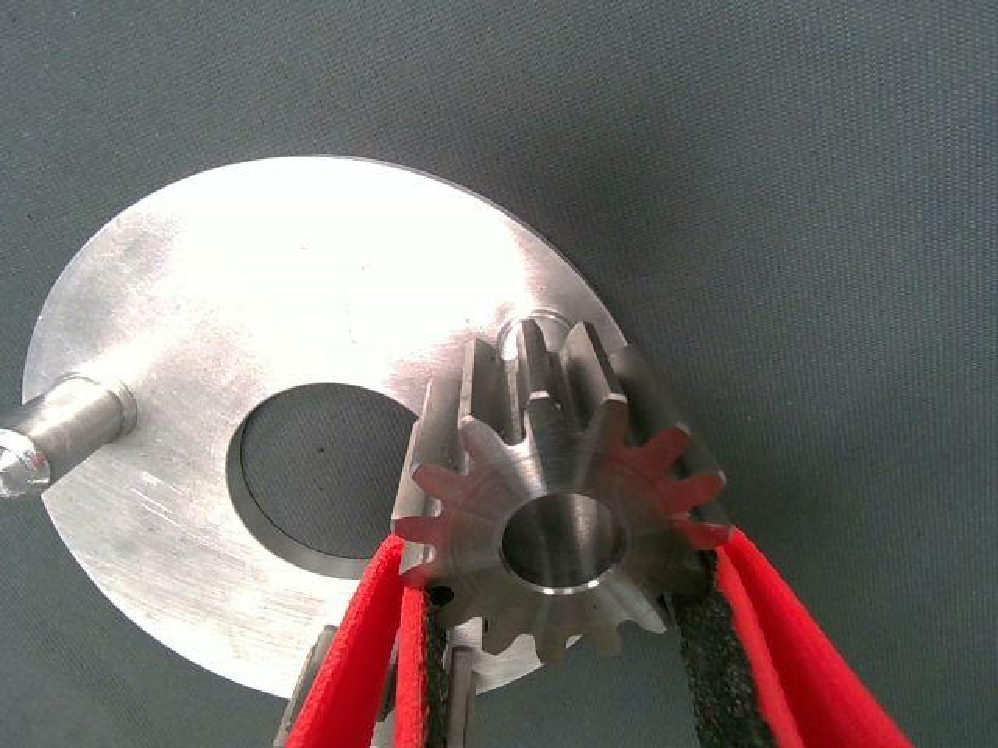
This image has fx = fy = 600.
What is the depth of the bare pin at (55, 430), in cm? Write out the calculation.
Actual size ≈ 1.4 cm
Edges: (35, 398), (77, 463)
Size in the image = √((77 - 35)² + (463 - 398)²) = 77 px
Depth = focal length · actual size / size in the image = 600 · 1.4 / 77 = 10.9 cm
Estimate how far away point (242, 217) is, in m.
0.11
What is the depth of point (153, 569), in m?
0.14
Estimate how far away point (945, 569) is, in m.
0.15
